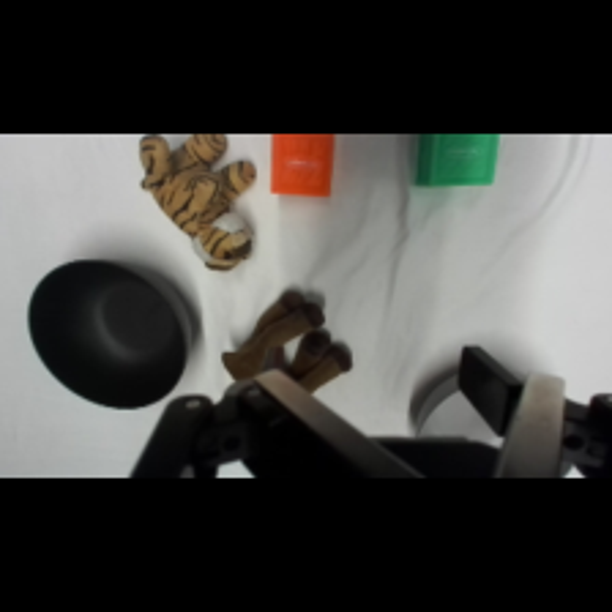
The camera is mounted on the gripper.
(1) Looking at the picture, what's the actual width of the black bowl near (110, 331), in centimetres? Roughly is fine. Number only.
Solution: 18
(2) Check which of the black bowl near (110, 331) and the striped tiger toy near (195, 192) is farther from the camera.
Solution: black bowl
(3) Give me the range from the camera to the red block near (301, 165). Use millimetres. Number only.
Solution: 294
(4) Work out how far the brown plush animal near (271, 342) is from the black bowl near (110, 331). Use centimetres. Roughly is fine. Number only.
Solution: 22
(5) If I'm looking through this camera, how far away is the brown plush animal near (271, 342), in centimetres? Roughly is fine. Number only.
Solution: 37
